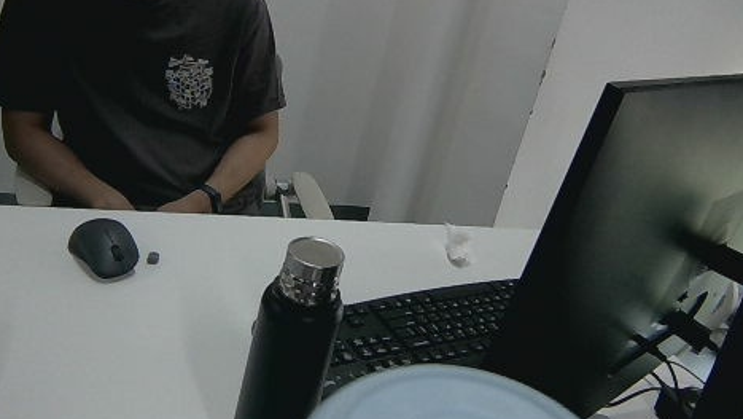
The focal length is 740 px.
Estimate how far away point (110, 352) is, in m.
0.766
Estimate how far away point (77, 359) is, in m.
0.744
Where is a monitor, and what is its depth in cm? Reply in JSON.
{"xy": [678, 176], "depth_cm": 50.5}
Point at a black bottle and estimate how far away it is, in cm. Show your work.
Position in the image: (299, 305)
Endpoints: (248, 353), (324, 373)
Apparent size = √((324 - 248)² + (373 - 353)²) = 79 px
Real size ≈ 6.6 cm
Depth = focal length · real size / apparent size = 740 · 6.6 / 79 = 61.8 cm
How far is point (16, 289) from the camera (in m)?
0.822
